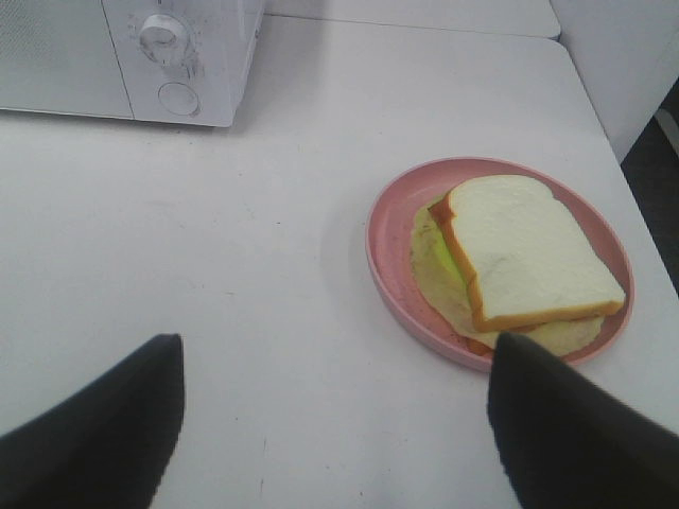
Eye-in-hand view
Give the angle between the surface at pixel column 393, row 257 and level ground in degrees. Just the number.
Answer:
4
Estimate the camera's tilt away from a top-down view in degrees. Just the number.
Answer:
37
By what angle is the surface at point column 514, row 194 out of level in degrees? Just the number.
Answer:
2
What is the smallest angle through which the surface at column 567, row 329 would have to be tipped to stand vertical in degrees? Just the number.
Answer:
61
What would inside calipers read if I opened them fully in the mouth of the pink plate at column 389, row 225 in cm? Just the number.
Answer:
19.5
